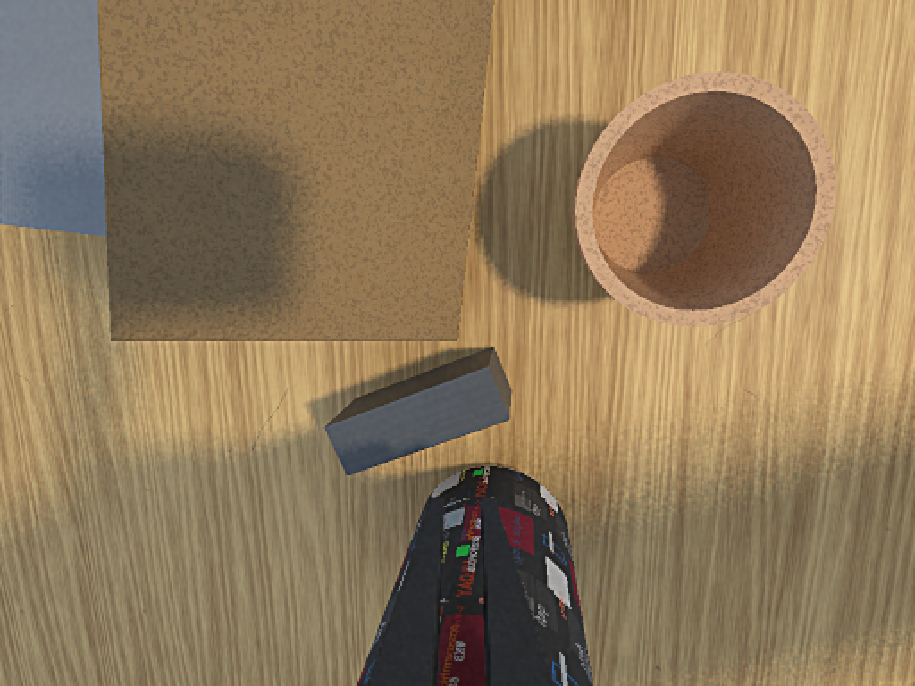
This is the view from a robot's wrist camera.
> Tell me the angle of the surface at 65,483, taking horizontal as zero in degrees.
0°.
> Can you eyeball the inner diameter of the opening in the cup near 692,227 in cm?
5.6 cm.
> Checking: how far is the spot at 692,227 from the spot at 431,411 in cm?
11.7 cm.
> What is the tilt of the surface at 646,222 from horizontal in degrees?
0°.
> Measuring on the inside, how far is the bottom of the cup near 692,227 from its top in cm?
5.3 cm.
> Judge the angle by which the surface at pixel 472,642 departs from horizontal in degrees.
90°.
